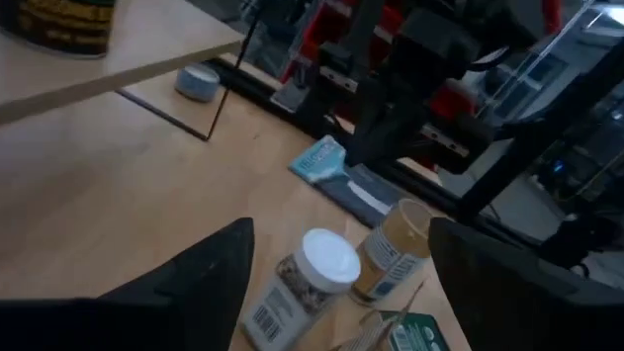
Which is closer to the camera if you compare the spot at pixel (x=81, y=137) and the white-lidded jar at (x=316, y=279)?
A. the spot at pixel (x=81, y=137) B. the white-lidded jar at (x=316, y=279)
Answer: B
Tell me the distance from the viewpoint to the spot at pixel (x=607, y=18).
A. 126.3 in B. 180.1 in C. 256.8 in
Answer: A
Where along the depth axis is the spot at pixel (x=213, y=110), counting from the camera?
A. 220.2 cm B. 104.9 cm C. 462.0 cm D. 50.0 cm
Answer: D
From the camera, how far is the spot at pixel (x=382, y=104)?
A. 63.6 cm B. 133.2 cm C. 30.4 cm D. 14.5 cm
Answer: C
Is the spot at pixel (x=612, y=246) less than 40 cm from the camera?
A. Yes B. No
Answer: B
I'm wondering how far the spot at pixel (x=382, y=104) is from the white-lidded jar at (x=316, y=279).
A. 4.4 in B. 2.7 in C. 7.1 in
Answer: C
